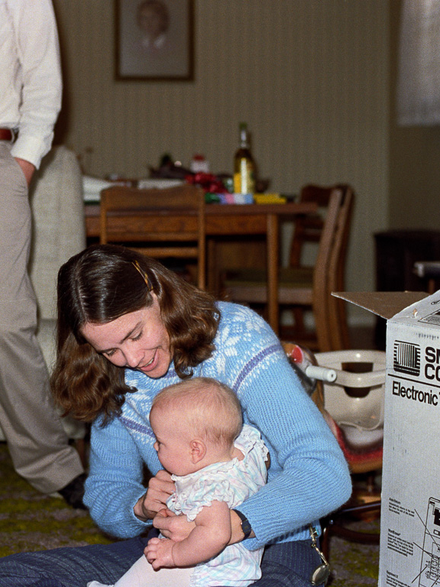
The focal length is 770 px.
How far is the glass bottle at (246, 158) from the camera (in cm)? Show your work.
Edge pixels: (245, 122), (245, 194)
Actual size ≈ 31.1 cm
Size in pixels = 194 − 122 = 72 px
Distance from the camera = focal length × actual size ÷ size in pixels = 770 × 31.1 ÷ 72 = 332.6 cm
